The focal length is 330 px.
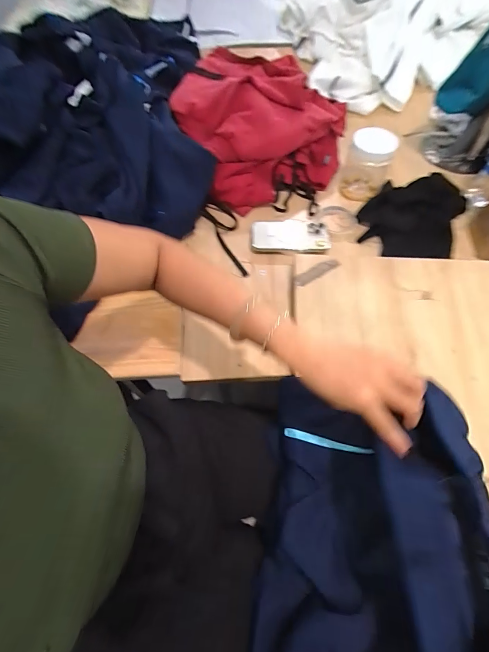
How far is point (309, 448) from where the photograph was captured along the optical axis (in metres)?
0.46

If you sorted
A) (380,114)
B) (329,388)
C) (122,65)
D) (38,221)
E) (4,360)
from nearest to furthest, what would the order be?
(4,360) → (38,221) → (329,388) → (122,65) → (380,114)

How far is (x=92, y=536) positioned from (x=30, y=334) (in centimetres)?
17.5

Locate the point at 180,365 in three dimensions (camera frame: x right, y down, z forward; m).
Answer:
(-0.113, 0.070, 0.579)

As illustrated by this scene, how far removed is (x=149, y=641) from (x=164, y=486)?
0.17 meters

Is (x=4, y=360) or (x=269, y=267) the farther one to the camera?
(x=269, y=267)

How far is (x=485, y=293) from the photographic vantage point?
0.58 m

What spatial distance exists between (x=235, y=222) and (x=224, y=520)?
0.58 m

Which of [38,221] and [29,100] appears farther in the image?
[29,100]

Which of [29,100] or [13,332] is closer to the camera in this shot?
[13,332]

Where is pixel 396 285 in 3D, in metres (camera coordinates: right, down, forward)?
(0.284, -0.075, 0.606)

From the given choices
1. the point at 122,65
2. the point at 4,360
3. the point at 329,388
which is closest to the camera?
the point at 4,360

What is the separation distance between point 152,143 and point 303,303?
439mm

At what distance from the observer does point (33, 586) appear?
8.40 inches

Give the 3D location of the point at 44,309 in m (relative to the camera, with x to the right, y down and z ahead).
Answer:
(-0.152, -0.012, 0.247)

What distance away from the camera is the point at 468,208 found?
0.75 m

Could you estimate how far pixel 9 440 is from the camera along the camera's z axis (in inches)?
8.25

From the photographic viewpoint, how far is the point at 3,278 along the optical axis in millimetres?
217

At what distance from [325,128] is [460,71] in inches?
11.32

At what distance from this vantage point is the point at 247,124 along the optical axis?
68.8cm

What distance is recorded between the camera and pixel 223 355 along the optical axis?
1.937 ft

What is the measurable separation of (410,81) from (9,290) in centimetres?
137.5

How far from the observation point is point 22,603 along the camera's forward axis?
0.20 meters
